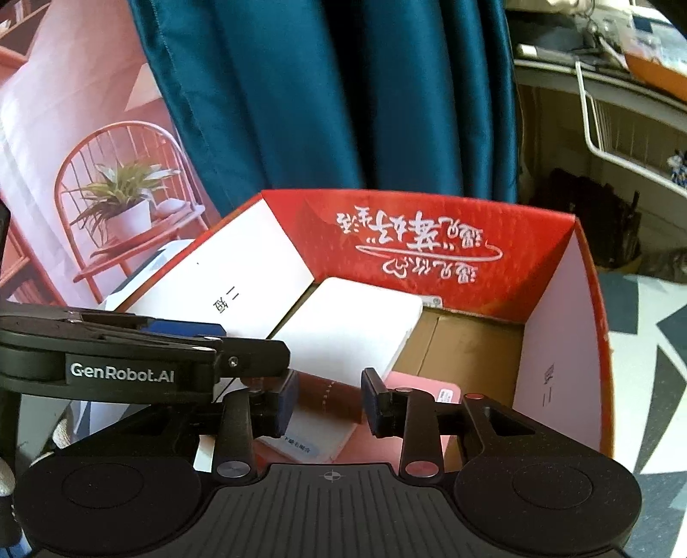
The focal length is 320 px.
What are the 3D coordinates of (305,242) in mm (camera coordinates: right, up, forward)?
(-25, 60, 335)

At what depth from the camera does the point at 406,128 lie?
316 mm

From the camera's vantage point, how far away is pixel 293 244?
0.34m

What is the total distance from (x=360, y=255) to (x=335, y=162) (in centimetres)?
13.8

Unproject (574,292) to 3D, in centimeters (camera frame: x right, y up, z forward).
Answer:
(15.4, 0.5, 15.9)

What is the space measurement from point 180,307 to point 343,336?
14.0 cm

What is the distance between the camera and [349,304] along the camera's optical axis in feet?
0.99

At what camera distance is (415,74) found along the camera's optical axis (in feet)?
0.87

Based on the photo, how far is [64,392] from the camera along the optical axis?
2.74 inches

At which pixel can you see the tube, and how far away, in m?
[331,399], 0.198 m

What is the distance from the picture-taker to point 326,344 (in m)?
0.27

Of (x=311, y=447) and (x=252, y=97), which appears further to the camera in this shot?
(x=252, y=97)

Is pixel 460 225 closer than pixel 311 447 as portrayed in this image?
No

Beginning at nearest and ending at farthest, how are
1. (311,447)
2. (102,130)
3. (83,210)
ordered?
(311,447)
(102,130)
(83,210)

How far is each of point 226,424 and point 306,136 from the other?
350 mm

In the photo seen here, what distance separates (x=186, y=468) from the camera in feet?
0.17

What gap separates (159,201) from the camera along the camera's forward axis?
2.589 ft

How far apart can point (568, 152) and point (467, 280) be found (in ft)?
2.31
